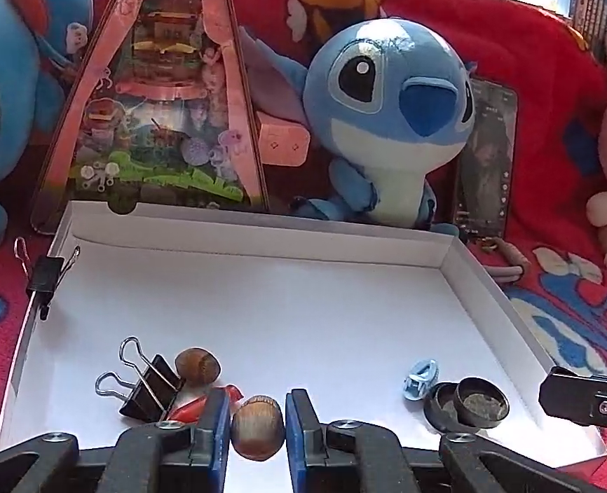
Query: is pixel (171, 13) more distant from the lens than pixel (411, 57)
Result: No
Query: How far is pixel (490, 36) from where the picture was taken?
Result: Roughly 489 mm
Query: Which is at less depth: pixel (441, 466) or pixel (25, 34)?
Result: Pixel (441, 466)
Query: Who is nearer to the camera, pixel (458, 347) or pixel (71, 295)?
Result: Pixel (71, 295)
